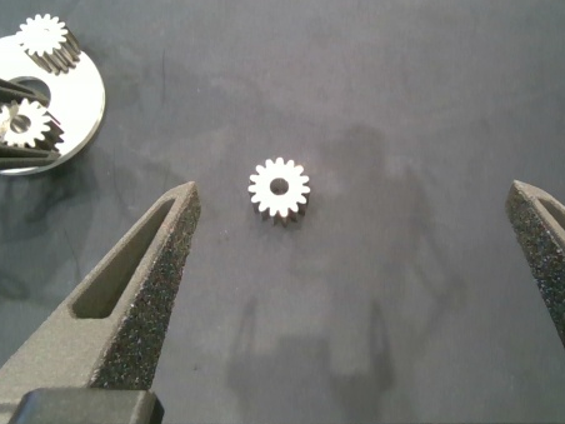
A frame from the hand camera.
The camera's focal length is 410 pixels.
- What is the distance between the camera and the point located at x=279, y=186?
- roughly 346 millimetres
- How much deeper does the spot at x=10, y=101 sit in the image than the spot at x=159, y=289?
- roughly 241 millimetres
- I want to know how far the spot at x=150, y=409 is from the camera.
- roughly 66 millimetres
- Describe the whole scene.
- A small toothed metal gear sits on a dark, flat surface. At the upper left, a shiny round metal plate has similar gears on it, with a dark two-pronged object around one of them. Two gripper fingers come in from the left and right sides.
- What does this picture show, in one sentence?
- A gripper's two open fingers are above a dark surface with a small metal gear between them and more gears at the upper left.
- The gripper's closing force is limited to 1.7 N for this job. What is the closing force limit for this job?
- 1.7 N
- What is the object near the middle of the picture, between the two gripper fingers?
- It is a small silver gear with a hole in its center.
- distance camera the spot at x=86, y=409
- roughly 64 millimetres
